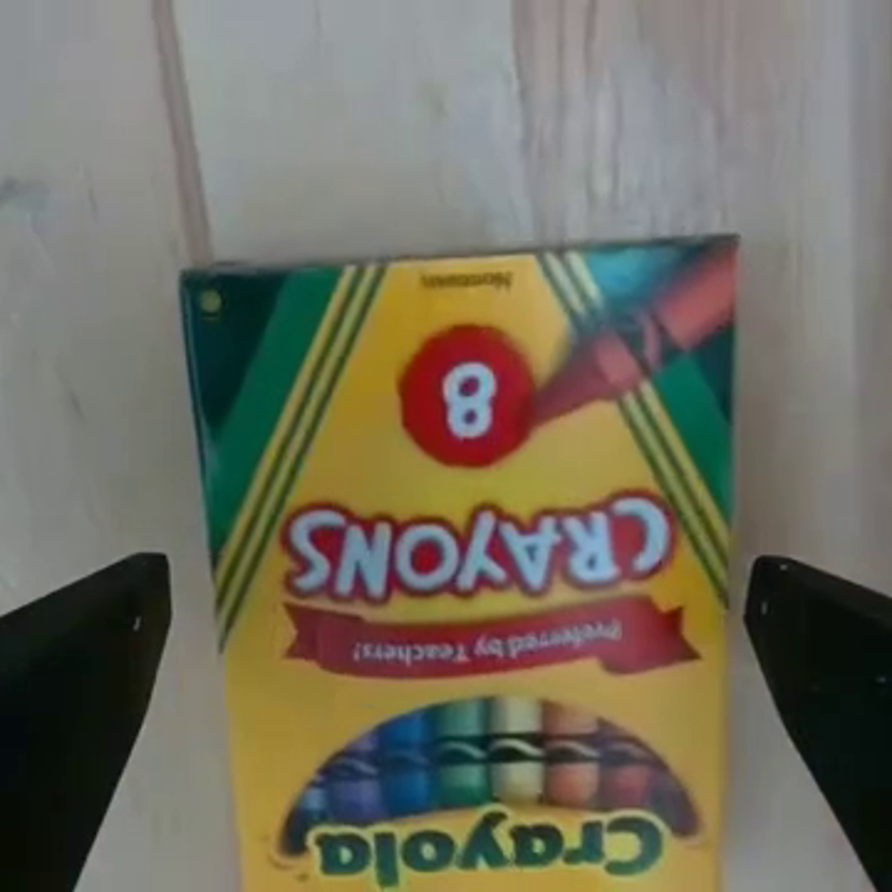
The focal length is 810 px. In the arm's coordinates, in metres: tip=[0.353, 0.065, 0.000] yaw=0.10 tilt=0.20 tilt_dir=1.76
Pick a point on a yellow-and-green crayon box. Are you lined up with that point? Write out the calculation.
Yellow-and-green crayon box: pixel (457, 519)
Spot straight below the gripper: (464, 586)
Error right in the image ≈ -0.002 m
Error up in the image ≈ 0.010 m
Image right, in the arm's axes = (cos(yaw), sin(yaw)) = (cos(0.10), sin(0.10)) = (0.995, 0.100)
Image up, in the arm's axes = (-sin(yaw), cos(yaw)) = (-0.100, 0.995)
Move = error right × image right + error up × image up = -0.002 × (0.995, 0.100) + 0.010 × (-0.100, 0.995) = (-0.003, 0.010) m
Goal = tip + move = (0.353, 0.065) + (-0.003, 0.010) = (0.350, 0.075) m
Length of the move = √((-0.003)² + 0.010²) = 0.010 m
Lined up (within 0.02 m)? 0.010 < 0.02, so yes
